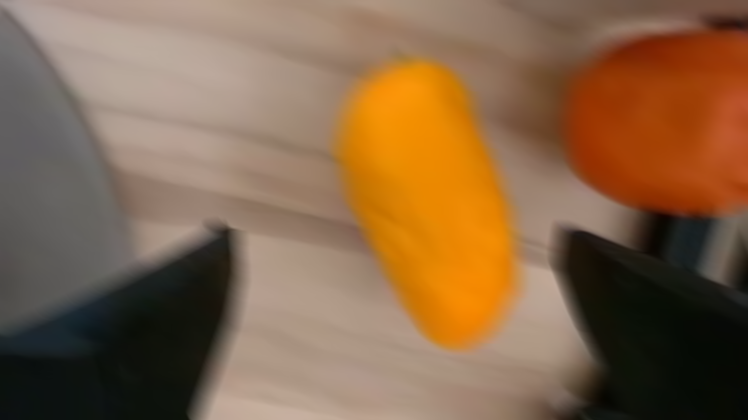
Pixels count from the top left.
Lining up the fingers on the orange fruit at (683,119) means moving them 9.5 centimetres to the right and 1.7 centimetres up.
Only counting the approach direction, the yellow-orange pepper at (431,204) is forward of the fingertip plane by 4.9 centimetres.
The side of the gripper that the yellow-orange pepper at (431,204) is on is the right.
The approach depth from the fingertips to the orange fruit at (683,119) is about 5.2 centimetres.
